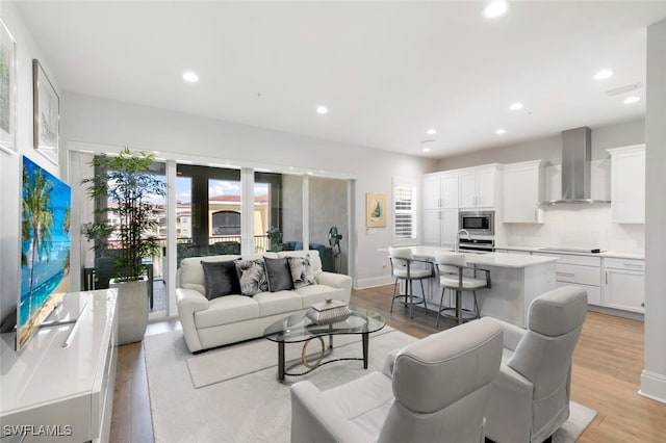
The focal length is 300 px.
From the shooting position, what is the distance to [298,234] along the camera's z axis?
5500mm

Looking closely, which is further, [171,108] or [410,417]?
[171,108]

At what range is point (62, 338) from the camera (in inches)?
69.1

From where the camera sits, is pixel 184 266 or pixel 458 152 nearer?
pixel 184 266

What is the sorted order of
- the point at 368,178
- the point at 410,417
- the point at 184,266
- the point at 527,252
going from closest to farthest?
the point at 410,417 → the point at 184,266 → the point at 527,252 → the point at 368,178

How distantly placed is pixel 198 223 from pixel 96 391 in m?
3.50

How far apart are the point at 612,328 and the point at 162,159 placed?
6.28 meters

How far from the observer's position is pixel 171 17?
7.29ft

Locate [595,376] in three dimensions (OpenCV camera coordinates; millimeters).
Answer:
(2289, 1356, 2623)

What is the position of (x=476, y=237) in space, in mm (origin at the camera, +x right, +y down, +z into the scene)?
(2841, 320, 5977)

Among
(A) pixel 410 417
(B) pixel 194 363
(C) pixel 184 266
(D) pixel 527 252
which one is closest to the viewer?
(A) pixel 410 417

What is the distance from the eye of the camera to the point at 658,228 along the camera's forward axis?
7.39 ft

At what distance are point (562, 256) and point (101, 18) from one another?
634 cm

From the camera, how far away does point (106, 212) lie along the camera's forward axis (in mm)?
3760

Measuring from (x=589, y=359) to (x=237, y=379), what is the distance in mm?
3360

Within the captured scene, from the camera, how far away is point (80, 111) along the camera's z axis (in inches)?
140

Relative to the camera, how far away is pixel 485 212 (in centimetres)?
588

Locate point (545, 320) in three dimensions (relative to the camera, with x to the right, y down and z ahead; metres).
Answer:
(1.06, 0.50, 1.51)

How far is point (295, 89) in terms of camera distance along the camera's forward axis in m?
3.48

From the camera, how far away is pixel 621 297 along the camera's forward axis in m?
4.21

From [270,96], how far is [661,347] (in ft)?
14.1

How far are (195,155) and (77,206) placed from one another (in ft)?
4.96

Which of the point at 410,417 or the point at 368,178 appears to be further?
the point at 368,178
